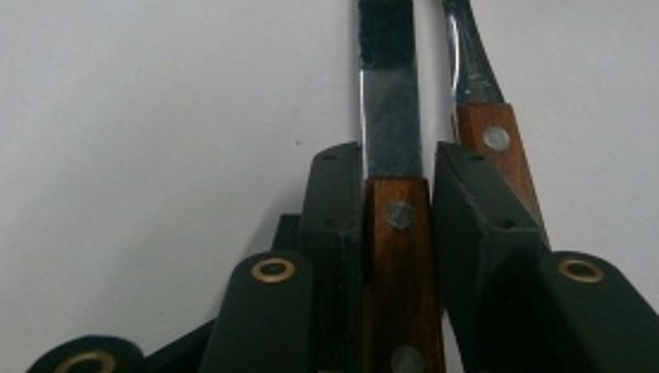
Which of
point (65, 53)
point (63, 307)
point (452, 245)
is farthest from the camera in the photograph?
point (65, 53)

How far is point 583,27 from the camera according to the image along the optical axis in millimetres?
136

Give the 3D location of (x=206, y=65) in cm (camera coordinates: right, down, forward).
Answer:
(-3.0, -3.0, 12.8)

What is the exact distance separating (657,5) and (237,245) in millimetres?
132

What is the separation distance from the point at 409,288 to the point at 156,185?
0.06 meters

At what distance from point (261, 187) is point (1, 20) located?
8.3 cm

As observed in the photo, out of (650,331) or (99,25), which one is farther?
(99,25)

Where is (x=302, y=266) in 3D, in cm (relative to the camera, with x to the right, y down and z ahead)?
(-0.4, 1.0, 6.9)

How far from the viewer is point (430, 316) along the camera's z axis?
0.08 m

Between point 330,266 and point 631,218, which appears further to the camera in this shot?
point 631,218

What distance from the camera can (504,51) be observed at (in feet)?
0.43

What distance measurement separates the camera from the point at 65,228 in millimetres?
110

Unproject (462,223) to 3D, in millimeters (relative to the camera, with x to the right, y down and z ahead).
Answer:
(20, 5, 77)

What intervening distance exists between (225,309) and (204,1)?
10.1 centimetres

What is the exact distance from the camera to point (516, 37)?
0.440ft

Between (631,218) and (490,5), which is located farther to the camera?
(490,5)

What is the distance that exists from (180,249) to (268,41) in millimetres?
57

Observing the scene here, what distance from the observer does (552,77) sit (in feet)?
0.42

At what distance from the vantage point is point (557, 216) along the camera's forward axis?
114mm

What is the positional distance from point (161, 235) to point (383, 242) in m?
0.05

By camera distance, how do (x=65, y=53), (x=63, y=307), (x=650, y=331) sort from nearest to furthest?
(x=650, y=331), (x=63, y=307), (x=65, y=53)

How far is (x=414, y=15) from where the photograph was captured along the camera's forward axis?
0.388 feet

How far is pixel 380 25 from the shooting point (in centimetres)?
11.8
